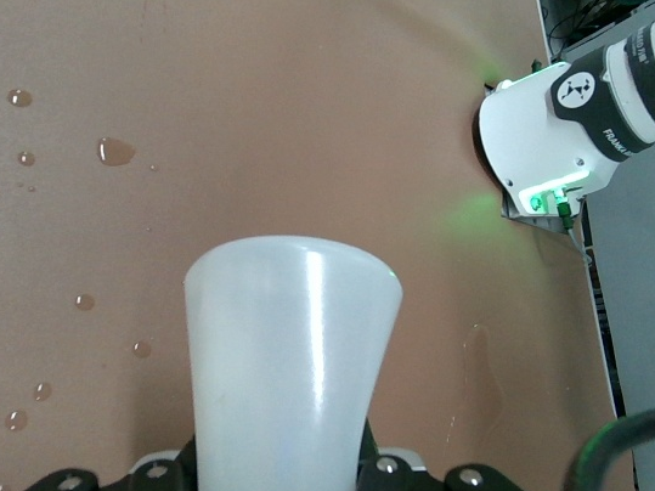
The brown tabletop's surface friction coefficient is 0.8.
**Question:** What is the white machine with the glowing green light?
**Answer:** It is part of a Franka robot arm.

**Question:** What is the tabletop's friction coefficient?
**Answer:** It is 0.8.

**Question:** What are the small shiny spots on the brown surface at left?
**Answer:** Droplets

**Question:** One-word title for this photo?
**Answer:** Robotics

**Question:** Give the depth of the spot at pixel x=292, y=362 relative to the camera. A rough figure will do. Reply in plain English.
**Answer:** Looks like 118 mm.

